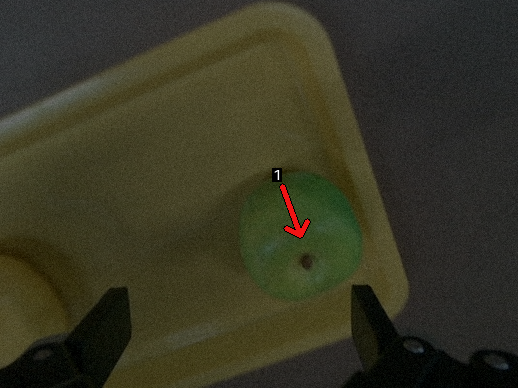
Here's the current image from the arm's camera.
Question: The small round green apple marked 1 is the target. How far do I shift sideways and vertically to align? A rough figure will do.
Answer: 3 cm to the right and 1 cm up, then it's aligned.

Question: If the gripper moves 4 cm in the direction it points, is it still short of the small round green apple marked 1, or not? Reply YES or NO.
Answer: YES

